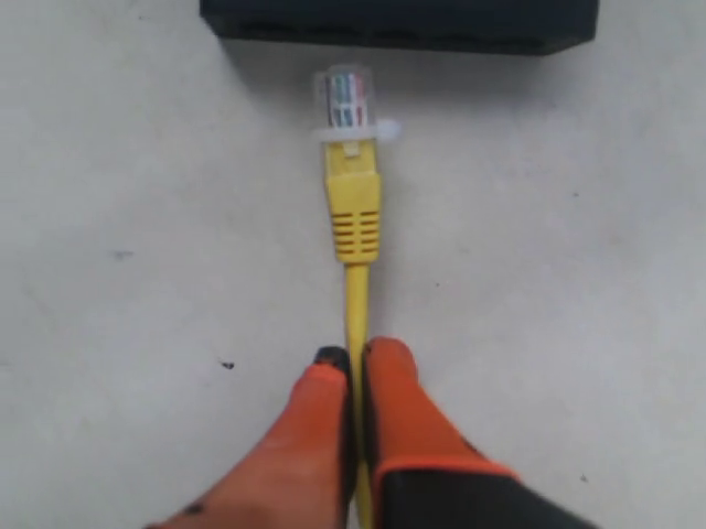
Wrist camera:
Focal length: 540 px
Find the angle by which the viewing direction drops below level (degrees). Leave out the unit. 77
